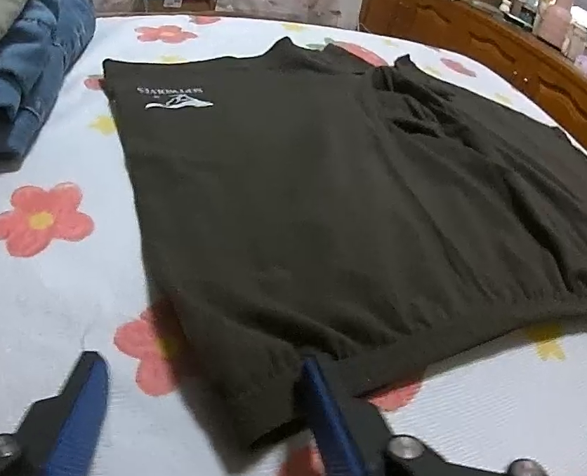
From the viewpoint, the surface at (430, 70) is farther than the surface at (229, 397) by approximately 0.303 m.
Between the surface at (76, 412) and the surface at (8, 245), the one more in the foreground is the surface at (76, 412).
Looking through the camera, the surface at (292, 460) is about 0.112 m away.
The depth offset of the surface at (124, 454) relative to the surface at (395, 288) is -0.061 m.
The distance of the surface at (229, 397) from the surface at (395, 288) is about 0.076 m.
